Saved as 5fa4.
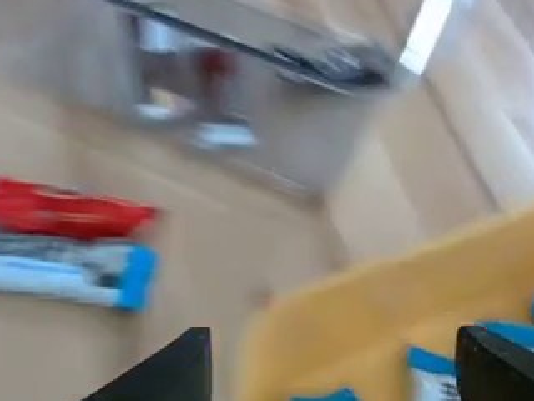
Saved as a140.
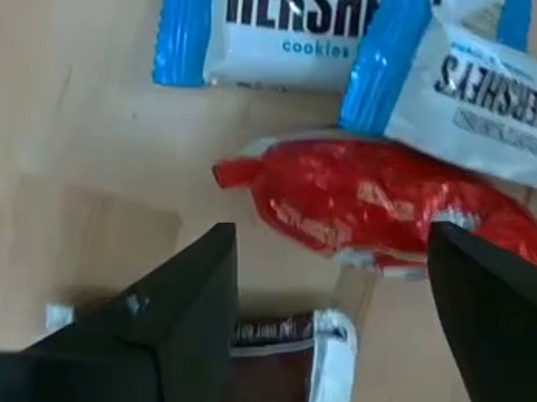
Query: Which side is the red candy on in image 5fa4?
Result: left
